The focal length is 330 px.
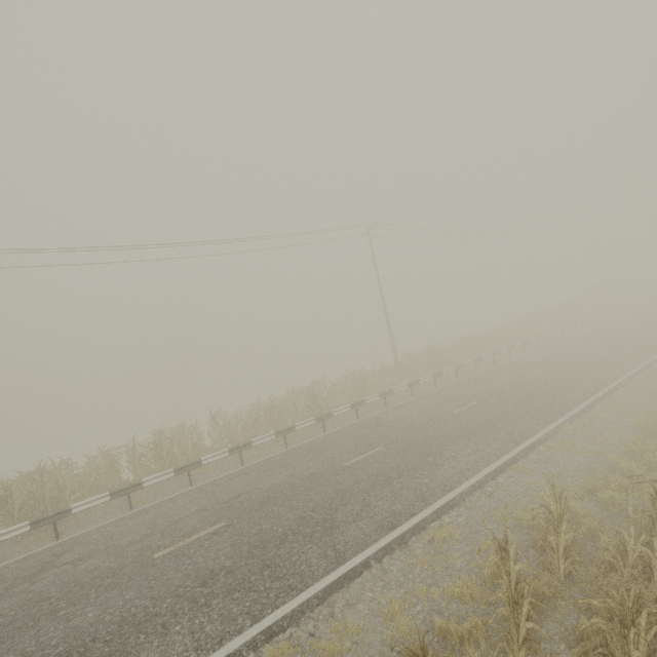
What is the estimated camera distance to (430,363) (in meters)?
23.1

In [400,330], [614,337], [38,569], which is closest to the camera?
[38,569]

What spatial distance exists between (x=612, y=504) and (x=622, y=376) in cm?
1090

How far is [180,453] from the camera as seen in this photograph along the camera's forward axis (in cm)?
1390

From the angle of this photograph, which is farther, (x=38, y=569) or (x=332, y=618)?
(x=38, y=569)

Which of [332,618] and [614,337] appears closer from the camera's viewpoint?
[332,618]

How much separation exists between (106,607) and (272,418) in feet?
31.8

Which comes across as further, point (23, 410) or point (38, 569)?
point (23, 410)

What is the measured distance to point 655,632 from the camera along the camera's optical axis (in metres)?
4.00

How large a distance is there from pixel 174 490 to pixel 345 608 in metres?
8.96

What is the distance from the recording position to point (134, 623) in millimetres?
6293

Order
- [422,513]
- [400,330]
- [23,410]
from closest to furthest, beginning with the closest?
[422,513]
[23,410]
[400,330]

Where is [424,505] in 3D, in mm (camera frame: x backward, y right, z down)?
(-8398, 2454, 4527)

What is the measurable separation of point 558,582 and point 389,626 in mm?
3096

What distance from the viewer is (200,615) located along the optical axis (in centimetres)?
624

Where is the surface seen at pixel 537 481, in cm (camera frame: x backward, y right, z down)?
(-873, 555, 408)

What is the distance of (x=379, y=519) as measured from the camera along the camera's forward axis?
320 inches

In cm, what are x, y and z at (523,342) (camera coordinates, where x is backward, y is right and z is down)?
(-2441, 1445, 103)

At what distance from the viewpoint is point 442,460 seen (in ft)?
34.2

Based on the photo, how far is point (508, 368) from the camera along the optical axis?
20.5 meters
